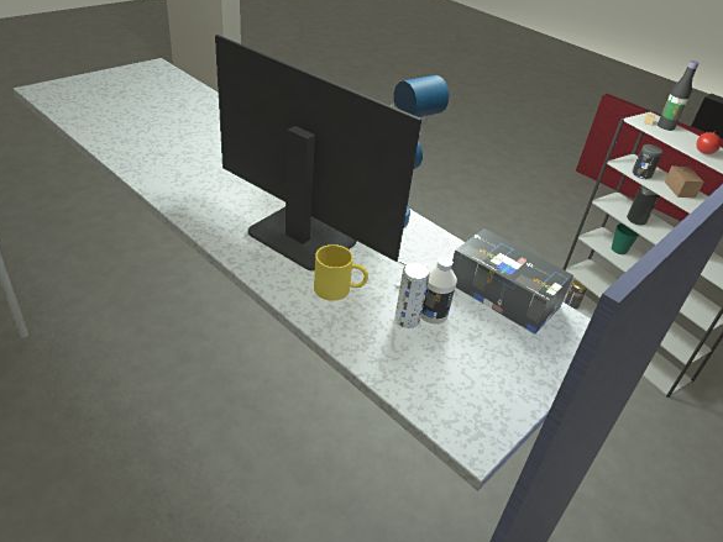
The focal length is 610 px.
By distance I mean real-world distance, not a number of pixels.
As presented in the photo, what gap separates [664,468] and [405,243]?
4.269 ft

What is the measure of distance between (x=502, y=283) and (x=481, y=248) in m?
0.100

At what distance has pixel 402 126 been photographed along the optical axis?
110.5cm

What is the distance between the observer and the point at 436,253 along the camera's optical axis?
1.444m

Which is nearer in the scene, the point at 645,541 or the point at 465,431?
the point at 465,431

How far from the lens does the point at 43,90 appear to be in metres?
1.900

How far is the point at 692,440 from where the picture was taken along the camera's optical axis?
7.004 feet

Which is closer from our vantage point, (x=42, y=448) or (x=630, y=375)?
(x=630, y=375)

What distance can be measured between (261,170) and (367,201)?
0.310 metres

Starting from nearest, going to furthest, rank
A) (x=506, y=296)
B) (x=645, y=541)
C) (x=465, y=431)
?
(x=465, y=431)
(x=506, y=296)
(x=645, y=541)

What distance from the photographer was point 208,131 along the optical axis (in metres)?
1.800

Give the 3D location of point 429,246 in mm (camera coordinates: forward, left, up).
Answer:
(1464, -164, 60)

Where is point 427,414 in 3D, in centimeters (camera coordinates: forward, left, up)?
(107.8, -11.6, -25.3)

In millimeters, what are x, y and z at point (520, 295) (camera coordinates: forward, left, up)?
(1238, -327, -50)

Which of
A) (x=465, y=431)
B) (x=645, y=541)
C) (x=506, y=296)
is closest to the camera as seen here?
(x=465, y=431)

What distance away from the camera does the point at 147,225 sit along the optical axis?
280.1 cm

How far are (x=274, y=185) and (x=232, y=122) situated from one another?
0.563 ft

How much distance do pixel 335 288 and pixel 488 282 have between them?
1.061ft

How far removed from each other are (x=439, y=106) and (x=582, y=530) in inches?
53.62

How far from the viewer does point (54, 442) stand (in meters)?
1.912

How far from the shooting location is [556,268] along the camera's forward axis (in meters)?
1.286

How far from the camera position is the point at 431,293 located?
3.970 feet
